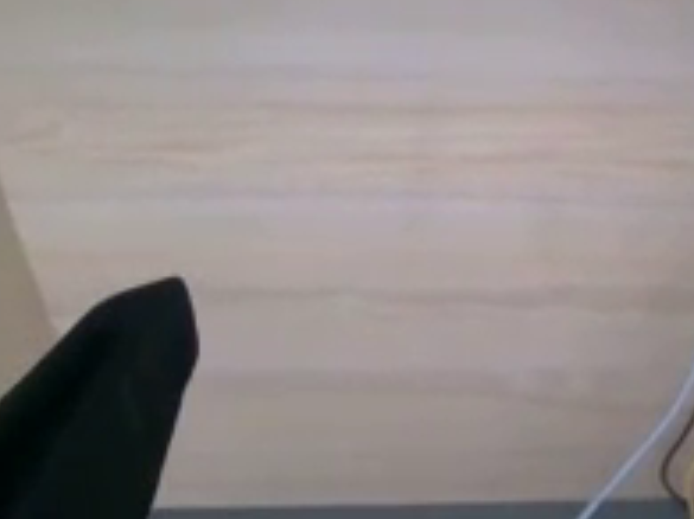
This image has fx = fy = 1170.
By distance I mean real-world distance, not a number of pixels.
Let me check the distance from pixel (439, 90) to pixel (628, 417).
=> approximately 0.438 m
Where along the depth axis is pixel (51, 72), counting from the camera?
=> approximately 0.965 m
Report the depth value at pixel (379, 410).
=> approximately 1.210 m
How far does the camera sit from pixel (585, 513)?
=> approximately 1.276 m
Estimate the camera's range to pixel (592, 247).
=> approximately 1.041 m
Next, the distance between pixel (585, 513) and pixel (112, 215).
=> approximately 0.589 m
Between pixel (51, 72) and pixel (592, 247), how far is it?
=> approximately 0.453 m
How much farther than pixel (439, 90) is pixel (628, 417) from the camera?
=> approximately 0.248 m
